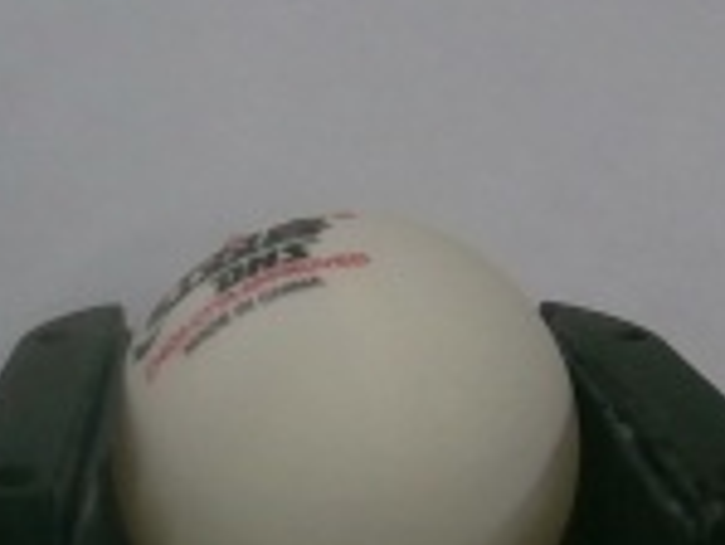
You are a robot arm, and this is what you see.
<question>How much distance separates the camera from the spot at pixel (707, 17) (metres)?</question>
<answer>0.168</answer>
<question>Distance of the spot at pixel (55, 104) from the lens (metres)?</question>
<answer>0.134</answer>
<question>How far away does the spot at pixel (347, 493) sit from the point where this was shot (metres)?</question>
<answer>0.069</answer>
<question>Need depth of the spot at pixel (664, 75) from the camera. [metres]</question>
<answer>0.159</answer>
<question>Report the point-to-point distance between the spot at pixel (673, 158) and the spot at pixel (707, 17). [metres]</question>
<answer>0.031</answer>
